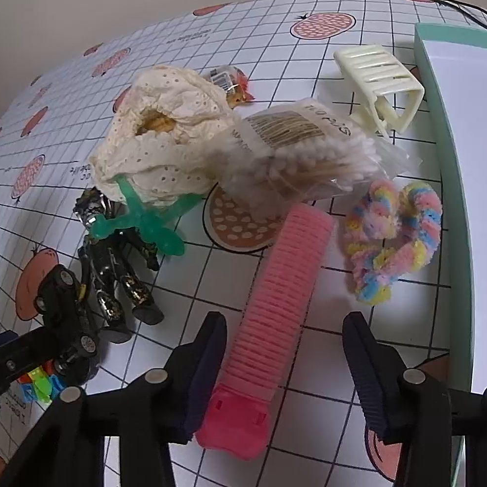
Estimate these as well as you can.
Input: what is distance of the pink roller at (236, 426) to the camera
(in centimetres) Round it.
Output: 9 cm.
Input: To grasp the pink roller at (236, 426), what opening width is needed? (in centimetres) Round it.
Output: 2 cm.
